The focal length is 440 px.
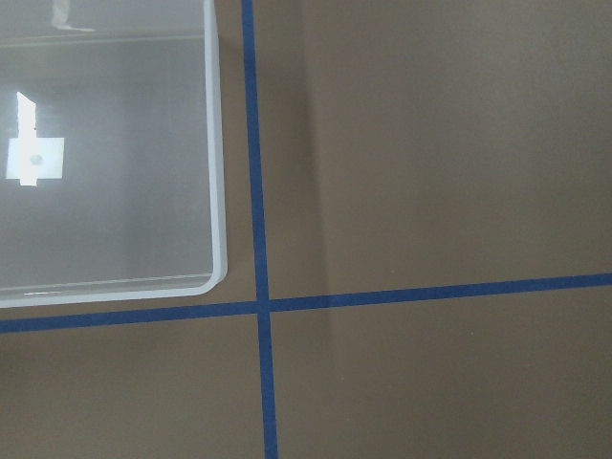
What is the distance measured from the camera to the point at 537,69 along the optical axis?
0.391 metres

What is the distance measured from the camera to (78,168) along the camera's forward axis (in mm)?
356

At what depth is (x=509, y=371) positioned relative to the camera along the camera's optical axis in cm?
35.6

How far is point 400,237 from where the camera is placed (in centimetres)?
36.5

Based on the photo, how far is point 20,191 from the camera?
35.1 cm

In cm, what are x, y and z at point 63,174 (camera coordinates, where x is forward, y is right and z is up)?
(35.5, -19.4, 4.6)

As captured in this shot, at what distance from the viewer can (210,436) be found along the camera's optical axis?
0.338 m

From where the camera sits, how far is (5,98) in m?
0.359

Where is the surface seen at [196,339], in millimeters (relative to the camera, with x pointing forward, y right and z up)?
(346, -86, -84)

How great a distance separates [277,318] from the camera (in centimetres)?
35.2

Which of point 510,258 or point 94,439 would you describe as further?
point 510,258

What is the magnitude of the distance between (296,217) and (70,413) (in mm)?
228

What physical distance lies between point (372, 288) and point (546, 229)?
0.156m

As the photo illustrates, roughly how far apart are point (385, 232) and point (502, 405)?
0.165 m

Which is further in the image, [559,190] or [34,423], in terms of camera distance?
[559,190]

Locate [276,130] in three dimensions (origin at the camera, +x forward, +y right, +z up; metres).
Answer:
(0.371, -0.025, 0.085)

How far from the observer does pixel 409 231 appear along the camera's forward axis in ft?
1.202

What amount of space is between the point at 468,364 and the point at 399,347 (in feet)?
0.187

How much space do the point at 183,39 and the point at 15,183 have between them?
17.8 centimetres

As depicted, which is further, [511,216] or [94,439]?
[511,216]

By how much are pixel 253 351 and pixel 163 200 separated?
0.140 m
